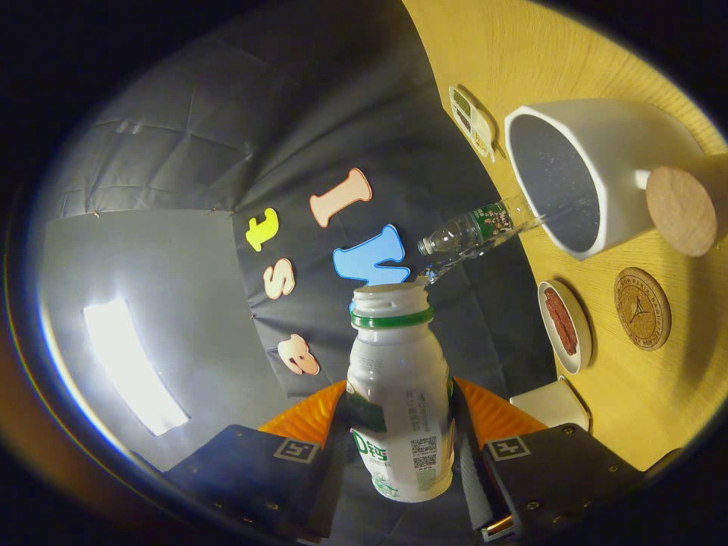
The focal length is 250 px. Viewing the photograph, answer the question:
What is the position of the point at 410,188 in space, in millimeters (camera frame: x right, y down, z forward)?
(149, -333, 796)

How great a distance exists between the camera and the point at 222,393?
47.15 inches

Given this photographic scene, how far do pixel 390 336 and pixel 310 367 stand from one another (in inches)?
43.82

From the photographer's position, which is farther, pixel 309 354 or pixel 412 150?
pixel 309 354

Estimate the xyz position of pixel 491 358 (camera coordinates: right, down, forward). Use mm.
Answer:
(377, 297, 638)

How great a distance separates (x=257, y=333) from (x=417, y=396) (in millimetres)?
1431

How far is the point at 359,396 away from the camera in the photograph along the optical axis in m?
0.100

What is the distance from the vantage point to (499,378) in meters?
0.619

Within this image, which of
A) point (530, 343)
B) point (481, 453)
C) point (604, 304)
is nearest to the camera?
point (481, 453)

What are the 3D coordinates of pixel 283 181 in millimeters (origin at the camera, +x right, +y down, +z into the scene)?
(-406, -502, 1091)

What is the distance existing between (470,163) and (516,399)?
78.6 cm

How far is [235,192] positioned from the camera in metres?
1.215

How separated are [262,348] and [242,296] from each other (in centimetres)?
37.7

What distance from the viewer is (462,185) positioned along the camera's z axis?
0.702m

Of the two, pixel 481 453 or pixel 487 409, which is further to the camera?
pixel 487 409

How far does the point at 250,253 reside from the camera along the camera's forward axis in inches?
50.84

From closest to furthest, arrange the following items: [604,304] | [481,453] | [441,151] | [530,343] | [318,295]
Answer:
[481,453] < [604,304] < [530,343] < [441,151] < [318,295]

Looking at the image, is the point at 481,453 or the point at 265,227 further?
the point at 265,227

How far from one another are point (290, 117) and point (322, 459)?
47.96 inches

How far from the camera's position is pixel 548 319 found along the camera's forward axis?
36.1cm

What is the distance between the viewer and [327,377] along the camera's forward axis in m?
1.012

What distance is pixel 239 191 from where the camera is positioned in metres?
1.216

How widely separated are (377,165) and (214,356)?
1.459 m
